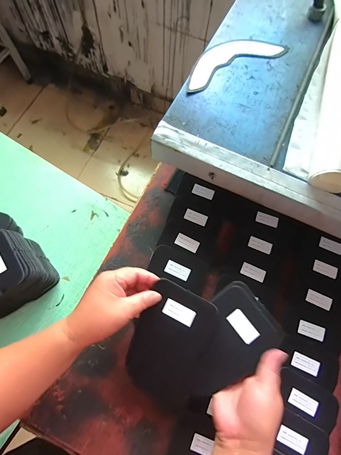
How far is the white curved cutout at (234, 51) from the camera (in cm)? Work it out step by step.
Edge pixels: (186, 92), (289, 48)
Actual size ≈ 19.3 cm
Size in pixels = √((289 − 186)² + (92 − 48)²) = 112 px
Focal length ≈ 260 px
Distance = focal length × actual size / size in pixels = 260 × 19.3 / 112 = 44.8 cm
